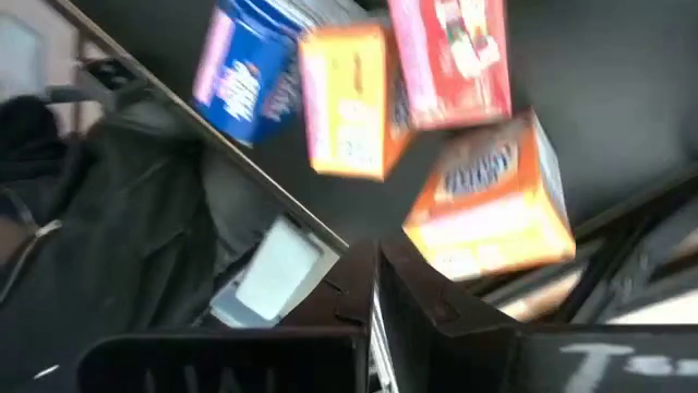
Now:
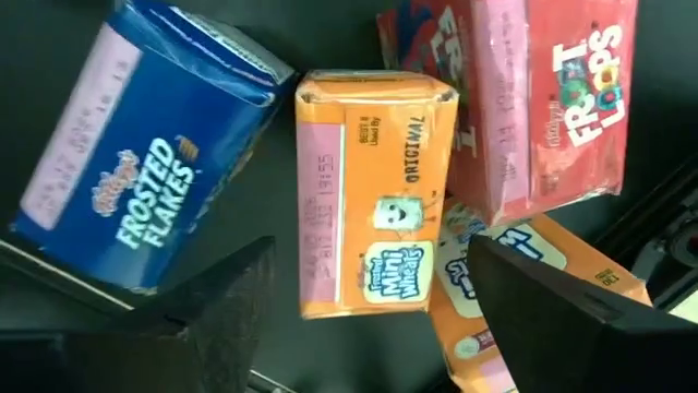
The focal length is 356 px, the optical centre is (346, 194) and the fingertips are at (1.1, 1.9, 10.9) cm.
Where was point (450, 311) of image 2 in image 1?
[429, 195]
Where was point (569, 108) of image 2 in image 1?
[453, 47]
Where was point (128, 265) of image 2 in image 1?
[238, 128]
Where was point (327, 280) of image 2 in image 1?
[322, 146]
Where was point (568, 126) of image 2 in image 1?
[455, 59]
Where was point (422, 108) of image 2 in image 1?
[361, 45]
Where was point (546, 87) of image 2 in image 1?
[435, 30]
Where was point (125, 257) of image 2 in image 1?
[236, 124]
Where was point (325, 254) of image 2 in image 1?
[319, 131]
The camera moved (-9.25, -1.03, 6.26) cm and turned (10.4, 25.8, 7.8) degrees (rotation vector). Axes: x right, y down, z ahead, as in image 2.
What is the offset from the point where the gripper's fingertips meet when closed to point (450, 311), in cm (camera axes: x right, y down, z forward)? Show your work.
Same point in image 1: (429, 195)
Lens distortion: small
With the camera's turn undone = (429, 195) rotated by (-10.4, -25.8, -7.8) degrees = (270, 261)
Disparity in x = 270 - 450 = -180 px
Pixels from centre = 270 - 346 = -76 px
Depth = (focal length · move right - pixels from centre · move ahead) / disparity = (356 · (-9.25) - (-76) · 6.26) / (-180) = (-3293 - (-475.76)) / (-180) = -2817.24 / (-180) = 15.7 cm
Right of the camera = (x - centre x) · depth / focal length = (450 - 346) · 15.7 / 356 = 4.6 cm
Down from the camera = (y - centre y) · depth / focal length = (311 - 194) · 15.7 / 356 = 5.2 cm
Offset = (right, down, depth) - fingertips = (4.6, 5.2, 15.7) - (1.1, 1.9, 10.9) = (3.5, 3.3, 4.8) cm
Between the fingers? no
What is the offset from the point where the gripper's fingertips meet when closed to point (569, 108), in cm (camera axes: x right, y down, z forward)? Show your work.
Same point in image 1: (453, 47)
Lens distortion: small
With the camera's turn undone = (453, 47) rotated by (-10.4, -25.8, -7.8) degrees = (273, 119)
Disparity in x = 273 - 569 = -296 px
Pixels from centre = 273 - 346 = -73 px
Depth = (focal length · move right - pixels from centre · move ahead) / disparity = (356 · (-9.25) - (-73) · 6.26) / (-296) = (-3293 - (-456.98)) / (-296) = -2836.02 / (-296) = 9.6 cm
Right of the camera = (x - centre x) · depth / focal length = (569 - 346) · 9.6 / 356 = 6.0 cm
Down from the camera = (y - centre y) · depth / focal length = (108 - 194) · 9.6 / 356 = -2.3 cm
Offset = (right, down, depth) - fingertips = (6.0, -2.3, 9.6) - (1.1, 1.9, 10.9) = (4.9, -4.2, -1.3) cm
Between the fingers? no
